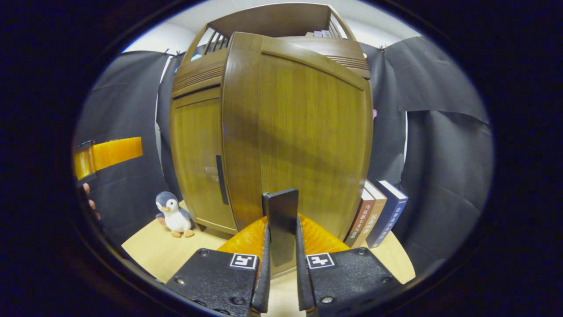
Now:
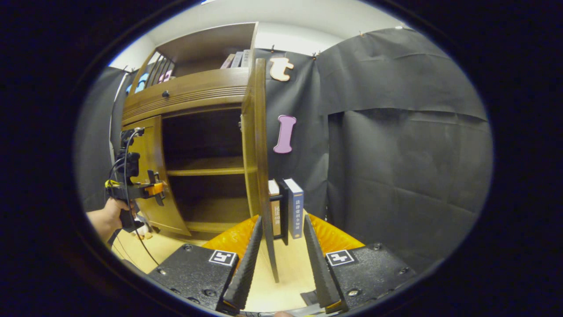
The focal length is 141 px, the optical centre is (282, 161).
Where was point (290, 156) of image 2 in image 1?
hidden
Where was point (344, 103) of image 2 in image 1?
[428, 102]
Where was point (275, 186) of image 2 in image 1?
[375, 191]
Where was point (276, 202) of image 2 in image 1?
[376, 210]
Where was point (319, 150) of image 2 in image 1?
[395, 149]
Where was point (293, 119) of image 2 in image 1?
[373, 112]
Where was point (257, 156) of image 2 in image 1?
moved
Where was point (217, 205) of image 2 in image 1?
hidden
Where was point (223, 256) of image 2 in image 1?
on the gripper
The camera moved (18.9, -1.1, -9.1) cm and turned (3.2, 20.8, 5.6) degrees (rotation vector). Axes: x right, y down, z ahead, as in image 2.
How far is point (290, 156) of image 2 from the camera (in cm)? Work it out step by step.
In image 1: hidden, so can't triangulate
Estimated depth ≈ 111.0 cm
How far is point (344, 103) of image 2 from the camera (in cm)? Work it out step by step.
In image 1: (428, 102)
Lens distortion: too large to triangulate
Estimated depth ≈ 74.0 cm
